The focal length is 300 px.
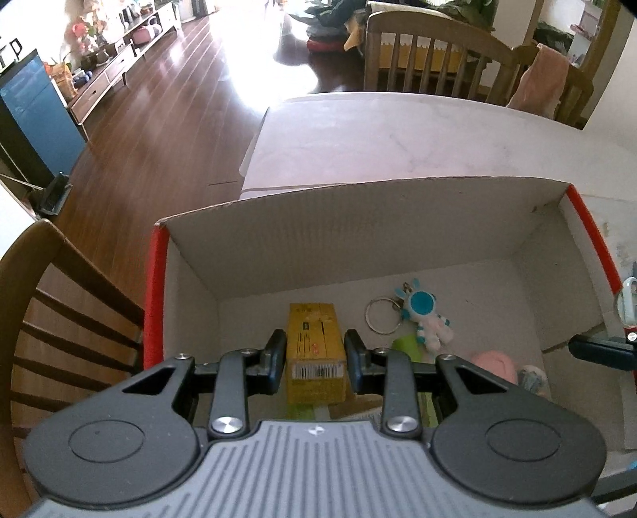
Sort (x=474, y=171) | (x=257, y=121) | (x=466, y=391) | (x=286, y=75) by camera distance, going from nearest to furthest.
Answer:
1. (x=466, y=391)
2. (x=474, y=171)
3. (x=257, y=121)
4. (x=286, y=75)

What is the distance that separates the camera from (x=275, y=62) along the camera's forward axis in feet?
6.447

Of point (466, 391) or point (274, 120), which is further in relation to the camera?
point (274, 120)

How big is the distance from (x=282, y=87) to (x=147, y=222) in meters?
1.265

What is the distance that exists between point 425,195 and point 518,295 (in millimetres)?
156

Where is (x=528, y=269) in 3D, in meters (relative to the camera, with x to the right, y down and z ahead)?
(0.194, 0.002, 0.224)

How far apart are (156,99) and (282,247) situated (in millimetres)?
2365

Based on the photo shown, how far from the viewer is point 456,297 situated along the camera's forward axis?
0.773 ft

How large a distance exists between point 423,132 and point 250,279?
0.287 m

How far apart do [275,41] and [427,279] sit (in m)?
2.929

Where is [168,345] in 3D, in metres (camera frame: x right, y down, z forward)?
(-0.071, 0.038, 0.128)

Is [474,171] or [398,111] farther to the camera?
[398,111]

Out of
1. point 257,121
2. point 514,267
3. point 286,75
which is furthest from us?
point 286,75

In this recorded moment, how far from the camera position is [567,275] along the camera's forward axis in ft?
0.571

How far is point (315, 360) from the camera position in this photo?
5.71 inches

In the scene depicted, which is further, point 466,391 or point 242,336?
point 242,336

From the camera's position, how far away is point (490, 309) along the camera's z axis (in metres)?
0.230

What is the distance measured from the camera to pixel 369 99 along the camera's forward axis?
14.71 inches

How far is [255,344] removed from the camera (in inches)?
8.75

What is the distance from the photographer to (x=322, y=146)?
0.326m

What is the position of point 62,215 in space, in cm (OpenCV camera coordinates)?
(-149.7, -30.2, 127.1)

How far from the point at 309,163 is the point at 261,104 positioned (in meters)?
1.661

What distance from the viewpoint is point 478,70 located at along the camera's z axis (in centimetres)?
68.1
